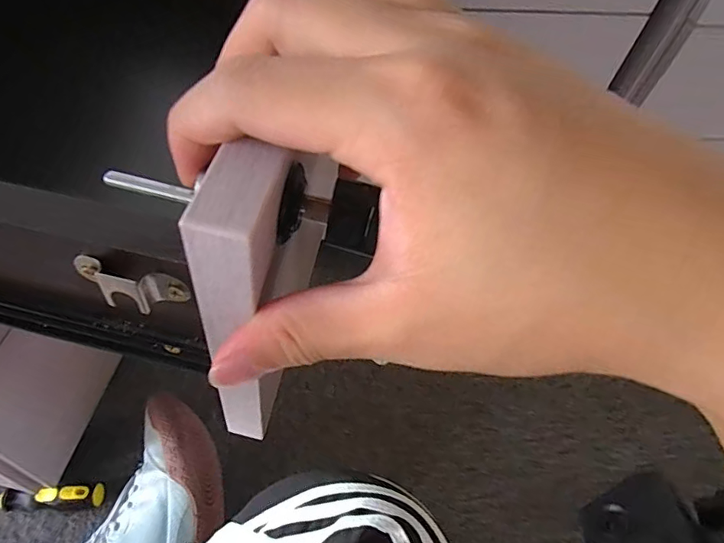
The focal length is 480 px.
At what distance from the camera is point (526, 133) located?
91mm

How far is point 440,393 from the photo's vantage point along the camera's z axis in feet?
2.096

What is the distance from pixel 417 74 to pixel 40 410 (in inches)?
18.65

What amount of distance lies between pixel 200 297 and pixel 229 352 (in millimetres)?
16

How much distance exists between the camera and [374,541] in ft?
0.980

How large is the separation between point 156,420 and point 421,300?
454 millimetres

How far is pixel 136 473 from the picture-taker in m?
0.464

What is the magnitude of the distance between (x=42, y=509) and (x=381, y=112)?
60.0cm

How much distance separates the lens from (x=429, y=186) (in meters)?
0.095

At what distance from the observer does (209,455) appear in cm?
49.2

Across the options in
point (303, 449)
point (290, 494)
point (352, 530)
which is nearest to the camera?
point (352, 530)

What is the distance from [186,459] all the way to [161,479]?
0.031 m

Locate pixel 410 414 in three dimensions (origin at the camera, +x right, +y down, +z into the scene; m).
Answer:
(0.060, 0.183, 0.617)

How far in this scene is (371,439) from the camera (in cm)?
60.0

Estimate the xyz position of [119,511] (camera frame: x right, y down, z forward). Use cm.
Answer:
(-23.9, 23.7, 44.4)

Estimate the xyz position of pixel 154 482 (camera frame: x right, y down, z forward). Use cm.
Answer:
(-20.5, 20.9, 44.9)

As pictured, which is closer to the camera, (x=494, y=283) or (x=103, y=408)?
(x=494, y=283)

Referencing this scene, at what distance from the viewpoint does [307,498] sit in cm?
35.5

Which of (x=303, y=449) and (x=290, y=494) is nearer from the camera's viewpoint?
(x=290, y=494)

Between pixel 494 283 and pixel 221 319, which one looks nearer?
pixel 494 283

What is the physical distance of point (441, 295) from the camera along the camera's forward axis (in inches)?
4.03

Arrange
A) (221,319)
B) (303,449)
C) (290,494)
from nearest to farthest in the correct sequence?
(221,319)
(290,494)
(303,449)

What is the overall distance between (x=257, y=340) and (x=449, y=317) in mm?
49
